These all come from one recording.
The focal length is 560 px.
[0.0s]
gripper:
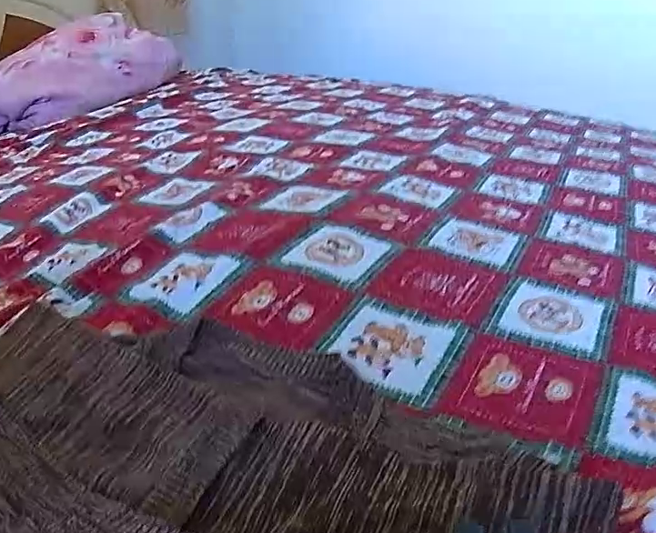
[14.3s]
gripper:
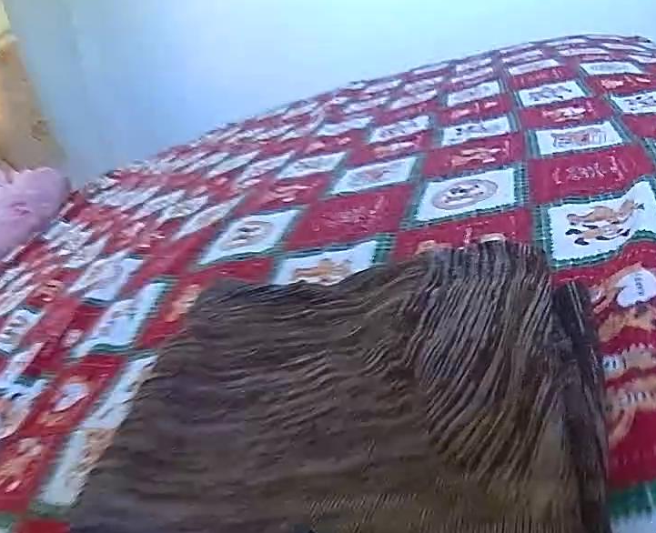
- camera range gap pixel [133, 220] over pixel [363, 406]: 614 mm.
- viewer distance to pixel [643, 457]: 157 mm.
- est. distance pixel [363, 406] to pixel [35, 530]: 213 mm.
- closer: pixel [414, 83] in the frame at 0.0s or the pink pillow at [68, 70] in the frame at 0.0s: The pink pillow at [68, 70] in the frame at 0.0s.
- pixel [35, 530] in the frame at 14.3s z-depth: 261 mm.
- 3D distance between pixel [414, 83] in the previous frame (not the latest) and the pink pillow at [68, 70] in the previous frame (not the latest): 1389 mm.
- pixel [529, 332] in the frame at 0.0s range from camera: 388 mm.
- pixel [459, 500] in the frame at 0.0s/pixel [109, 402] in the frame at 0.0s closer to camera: Pixel [459, 500] in the frame at 0.0s.
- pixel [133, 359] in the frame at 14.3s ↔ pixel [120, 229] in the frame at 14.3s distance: 471 mm.
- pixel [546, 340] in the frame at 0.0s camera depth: 377 mm.
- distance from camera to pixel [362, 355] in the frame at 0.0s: 373 mm.
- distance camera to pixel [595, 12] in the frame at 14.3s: 1823 mm.
